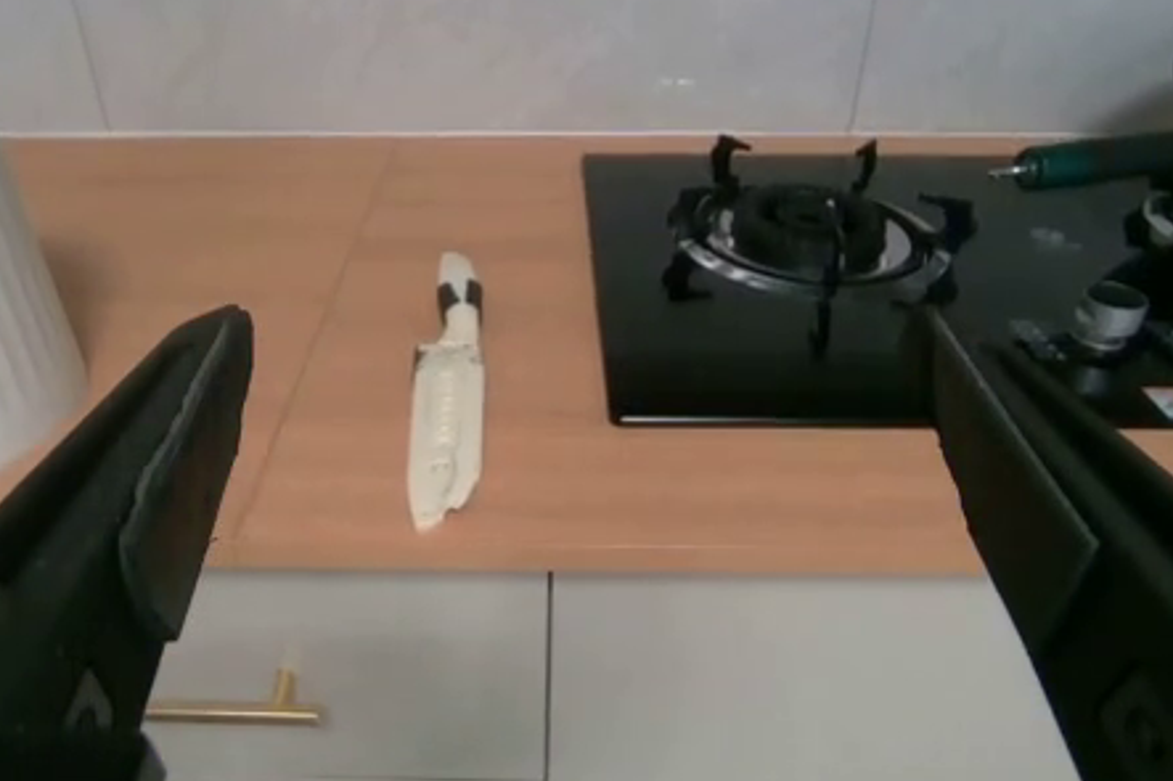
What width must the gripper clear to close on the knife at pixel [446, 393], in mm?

39 mm.

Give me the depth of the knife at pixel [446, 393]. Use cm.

45.6 cm.

